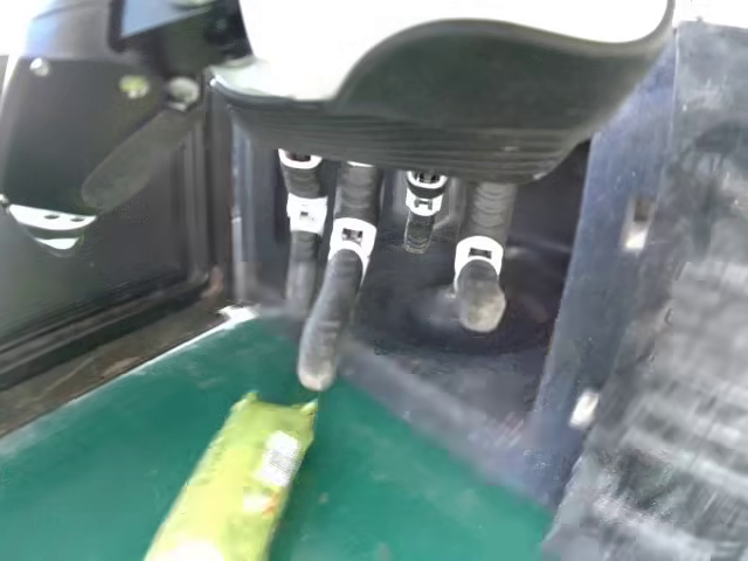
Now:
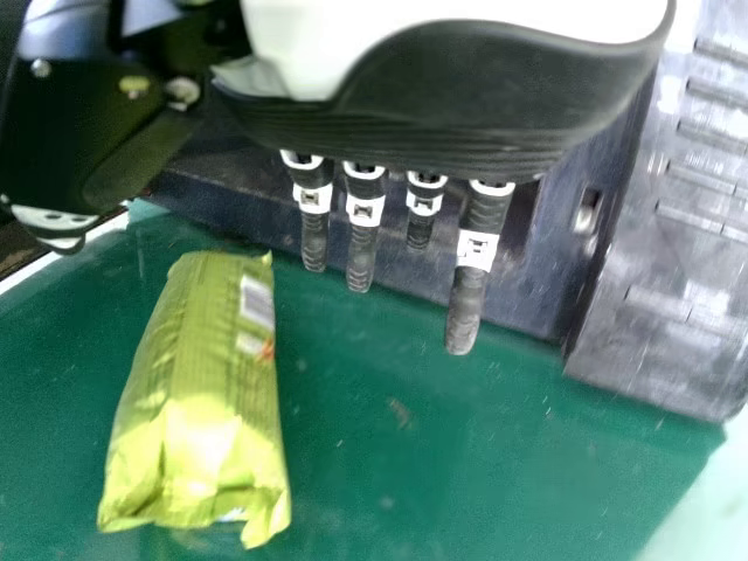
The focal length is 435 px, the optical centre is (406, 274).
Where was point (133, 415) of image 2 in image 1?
[163, 543]
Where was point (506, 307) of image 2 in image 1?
[515, 473]
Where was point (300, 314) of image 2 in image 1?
[338, 447]
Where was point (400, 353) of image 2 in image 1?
[407, 500]
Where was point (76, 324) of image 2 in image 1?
[165, 429]
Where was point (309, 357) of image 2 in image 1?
[332, 490]
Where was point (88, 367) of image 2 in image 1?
[166, 470]
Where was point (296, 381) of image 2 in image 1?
[312, 511]
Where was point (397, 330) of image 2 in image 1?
[415, 475]
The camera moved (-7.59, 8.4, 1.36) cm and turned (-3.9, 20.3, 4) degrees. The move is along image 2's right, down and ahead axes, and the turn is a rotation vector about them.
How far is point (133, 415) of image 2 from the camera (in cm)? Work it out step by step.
Match in image 1: (163, 543)
Lens distortion: too large to triangulate
Depth: about 10.8 cm
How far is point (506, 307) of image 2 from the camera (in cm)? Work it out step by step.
Match in image 1: (515, 473)
Lens distortion: too large to triangulate
Depth: about 25.3 cm
